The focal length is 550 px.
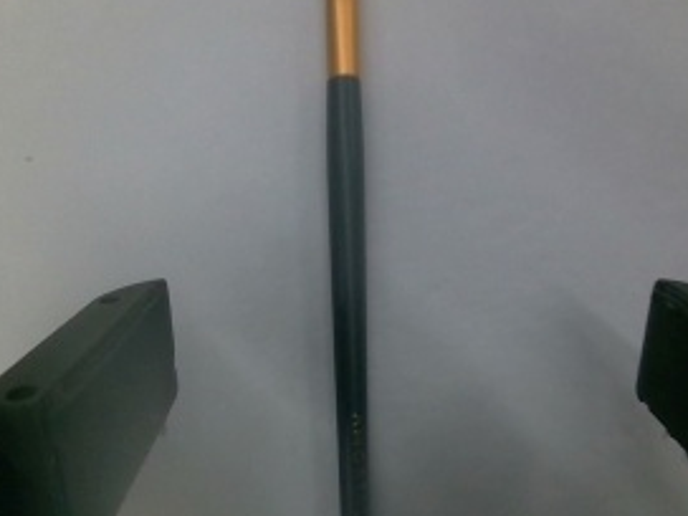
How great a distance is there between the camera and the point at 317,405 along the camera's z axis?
4.62 inches

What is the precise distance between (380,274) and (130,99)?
7.1 centimetres

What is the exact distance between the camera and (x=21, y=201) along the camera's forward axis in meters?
0.129

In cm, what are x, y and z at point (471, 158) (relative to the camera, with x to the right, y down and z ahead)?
(2.8, -2.2, 12.1)

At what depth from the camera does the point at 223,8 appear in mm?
131

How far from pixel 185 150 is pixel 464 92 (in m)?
0.064

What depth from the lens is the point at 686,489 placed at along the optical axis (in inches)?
4.29

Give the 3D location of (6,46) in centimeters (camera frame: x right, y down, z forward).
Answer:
(-8.1, -5.1, 13.4)

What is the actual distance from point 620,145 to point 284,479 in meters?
0.103

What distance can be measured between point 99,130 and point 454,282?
8.9cm

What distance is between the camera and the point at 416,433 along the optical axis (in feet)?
0.377

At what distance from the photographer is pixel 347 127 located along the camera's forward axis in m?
0.119

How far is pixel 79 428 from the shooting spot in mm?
65

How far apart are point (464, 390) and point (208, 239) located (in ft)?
0.213

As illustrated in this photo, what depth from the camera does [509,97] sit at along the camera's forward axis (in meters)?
0.122

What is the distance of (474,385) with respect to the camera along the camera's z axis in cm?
11.5

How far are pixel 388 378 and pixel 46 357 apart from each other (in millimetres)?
68

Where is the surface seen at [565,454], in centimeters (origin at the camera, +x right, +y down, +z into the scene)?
(4.6, 4.1, 11.2)
